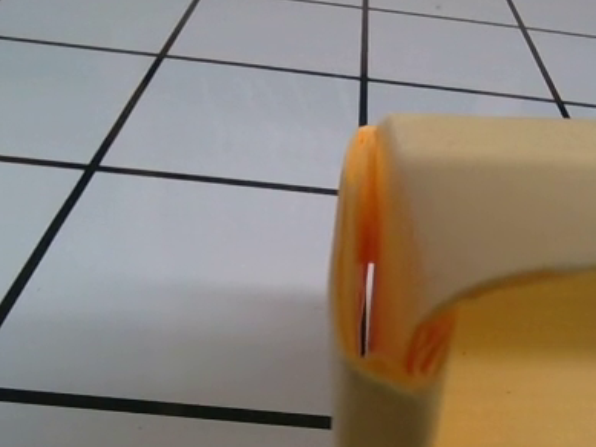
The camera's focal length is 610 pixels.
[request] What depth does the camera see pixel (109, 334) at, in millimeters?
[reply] approximately 169 mm
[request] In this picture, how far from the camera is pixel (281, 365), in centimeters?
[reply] approximately 16.3 cm
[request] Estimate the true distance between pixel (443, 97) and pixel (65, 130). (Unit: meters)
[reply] approximately 0.170 m
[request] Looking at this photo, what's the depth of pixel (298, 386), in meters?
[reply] approximately 0.157 m
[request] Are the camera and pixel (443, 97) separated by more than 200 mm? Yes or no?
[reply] yes
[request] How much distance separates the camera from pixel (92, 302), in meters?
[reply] approximately 0.179 m
